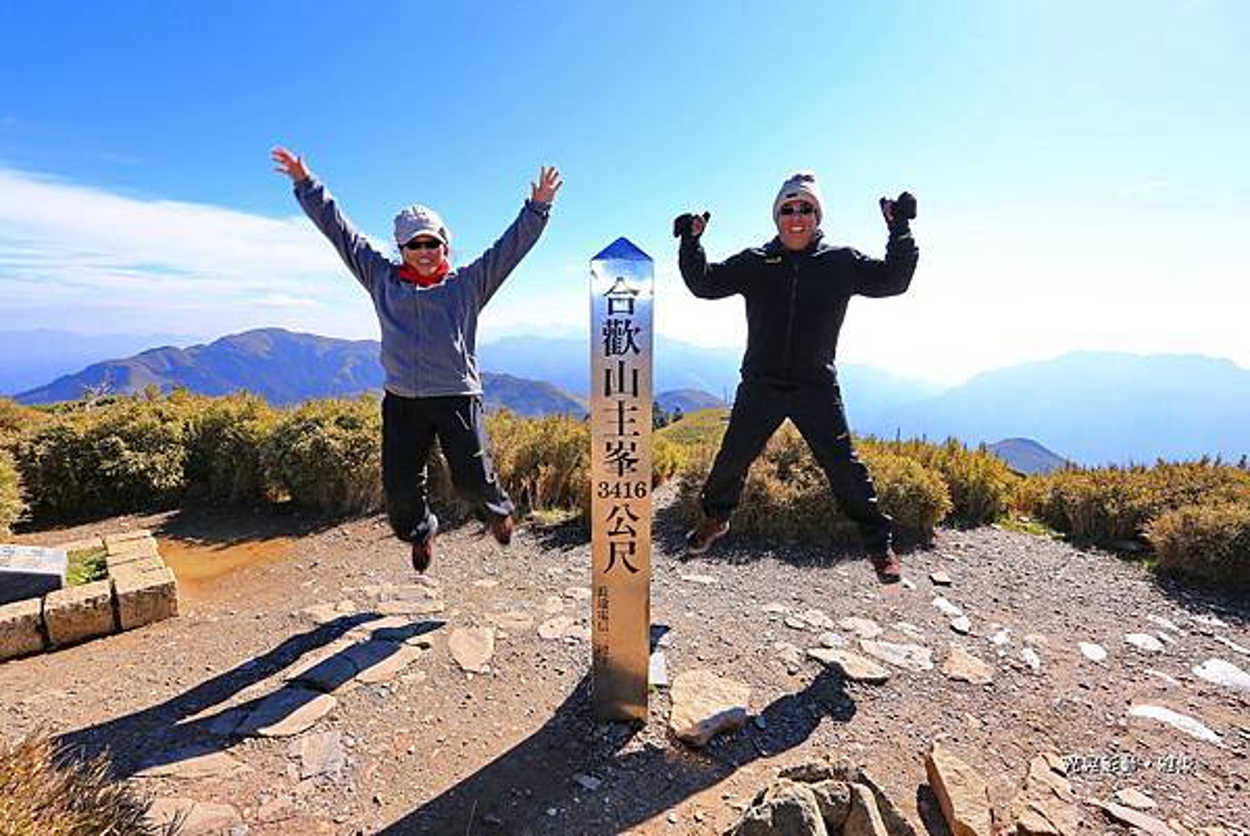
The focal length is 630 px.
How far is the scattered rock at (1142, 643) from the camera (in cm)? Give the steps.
Edges: (1125, 639), (1163, 644)
Actual span ≈ 28.8 cm
Span in the image = √((1163 - 1125)² + (644 - 639)²) = 38 px
Depth = focal length × actual span / span in the image = 630 × 28.8 / 38 = 477.5 cm
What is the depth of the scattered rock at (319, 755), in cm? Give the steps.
Edges: (291, 755), (347, 755)
Actual span ≈ 28.1 cm
Span in the image = 347 - 291 = 56 px
Depth = focal length × actual span / span in the image = 630 × 28.1 / 56 = 316.1 cm
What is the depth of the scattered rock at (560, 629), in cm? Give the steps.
Edges: (536, 628), (579, 626)
Actual span ≈ 31.3 cm
Span in the image = √((579 - 536)² + (628 - 626)²) = 43 px
Depth = focal length × actual span / span in the image = 630 × 31.3 / 43 = 458.6 cm
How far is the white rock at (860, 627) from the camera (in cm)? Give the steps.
Edges: (838, 622), (882, 632)
Actual span ≈ 34.2 cm
Span in the image = √((882 - 838)² + (632 - 622)²) = 45 px
Depth = focal length × actual span / span in the image = 630 × 34.2 / 45 = 478.8 cm
